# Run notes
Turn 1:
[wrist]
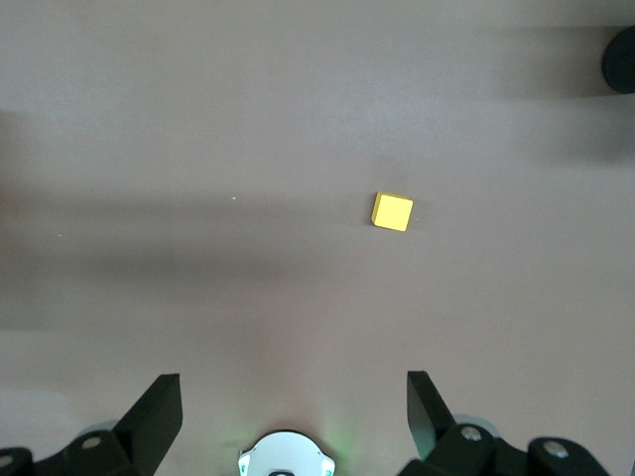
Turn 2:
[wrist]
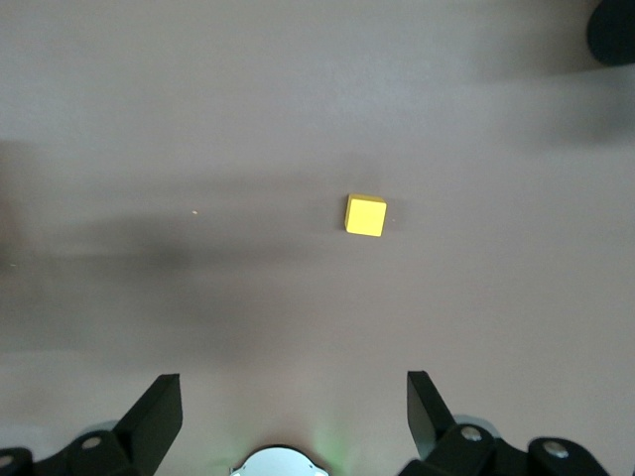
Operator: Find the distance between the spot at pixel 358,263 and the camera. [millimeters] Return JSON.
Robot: {"result_mm": 613}
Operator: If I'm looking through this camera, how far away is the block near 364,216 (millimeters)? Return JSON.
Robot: {"result_mm": 542}
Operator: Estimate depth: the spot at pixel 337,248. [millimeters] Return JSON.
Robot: {"result_mm": 607}
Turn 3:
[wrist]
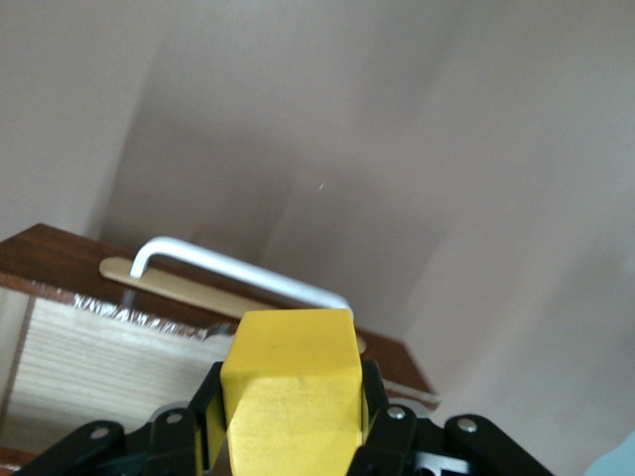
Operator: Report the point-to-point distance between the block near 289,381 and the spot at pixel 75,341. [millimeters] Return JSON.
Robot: {"result_mm": 262}
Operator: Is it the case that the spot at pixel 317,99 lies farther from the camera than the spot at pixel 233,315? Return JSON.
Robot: {"result": true}
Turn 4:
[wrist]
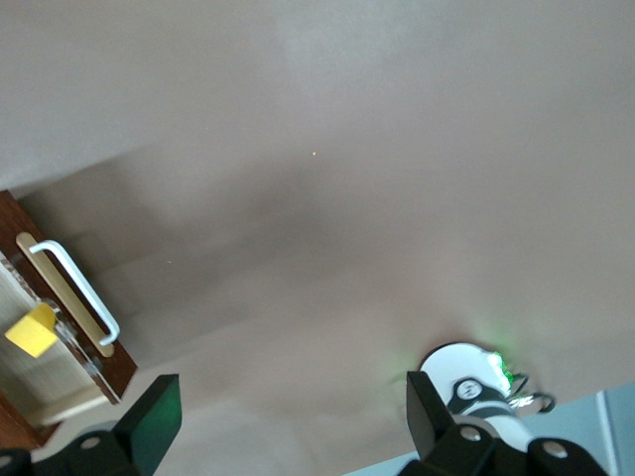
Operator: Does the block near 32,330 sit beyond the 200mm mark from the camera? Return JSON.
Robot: {"result": true}
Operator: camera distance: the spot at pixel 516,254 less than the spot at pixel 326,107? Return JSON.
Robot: {"result": false}
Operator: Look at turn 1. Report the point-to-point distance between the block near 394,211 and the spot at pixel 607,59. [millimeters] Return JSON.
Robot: {"result_mm": 389}
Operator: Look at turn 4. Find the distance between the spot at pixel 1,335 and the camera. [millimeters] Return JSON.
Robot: {"result_mm": 571}
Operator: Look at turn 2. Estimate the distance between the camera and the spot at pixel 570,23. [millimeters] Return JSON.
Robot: {"result_mm": 513}
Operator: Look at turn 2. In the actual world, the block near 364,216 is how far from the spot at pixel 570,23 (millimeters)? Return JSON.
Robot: {"result_mm": 379}
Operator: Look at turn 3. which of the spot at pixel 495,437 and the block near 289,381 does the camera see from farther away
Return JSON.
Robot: {"result": "block near 289,381"}
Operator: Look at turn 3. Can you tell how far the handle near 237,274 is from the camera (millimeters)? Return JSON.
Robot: {"result_mm": 274}
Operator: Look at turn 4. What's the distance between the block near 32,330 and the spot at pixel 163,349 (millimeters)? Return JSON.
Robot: {"result_mm": 260}
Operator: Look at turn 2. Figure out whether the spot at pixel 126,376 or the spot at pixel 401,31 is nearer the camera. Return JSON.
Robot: {"result": "spot at pixel 401,31"}
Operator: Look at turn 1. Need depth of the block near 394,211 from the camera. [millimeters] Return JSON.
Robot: {"result_mm": 590}
